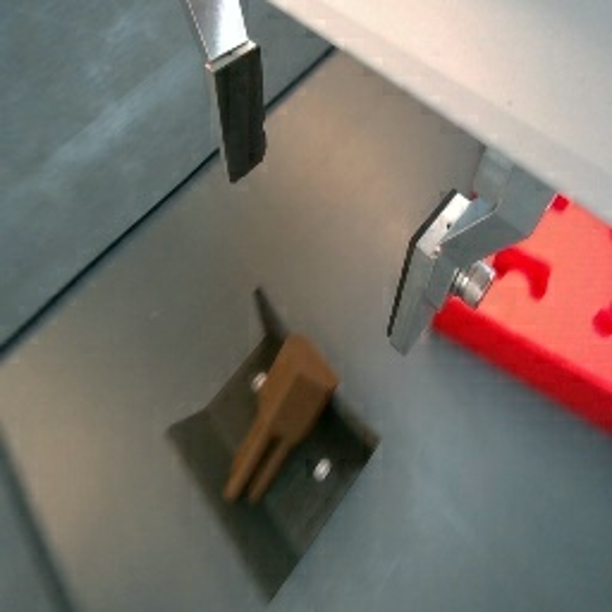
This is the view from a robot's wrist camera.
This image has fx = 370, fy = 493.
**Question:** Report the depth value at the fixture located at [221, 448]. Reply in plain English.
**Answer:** In camera coordinates, the fixture located at [221, 448] has a depth of 0.302 m.

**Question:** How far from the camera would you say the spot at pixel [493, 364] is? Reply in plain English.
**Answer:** The spot at pixel [493, 364] has a depth from the camera of 0.326 m.

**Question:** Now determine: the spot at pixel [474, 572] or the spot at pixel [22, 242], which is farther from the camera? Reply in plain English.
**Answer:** Looking at the spot at pixel [474, 572] and the spot at pixel [22, 242], the one further back is the spot at pixel [22, 242].

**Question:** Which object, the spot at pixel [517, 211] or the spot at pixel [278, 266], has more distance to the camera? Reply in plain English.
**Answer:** As for the spot at pixel [517, 211] and the spot at pixel [278, 266], the farther away is the spot at pixel [278, 266].

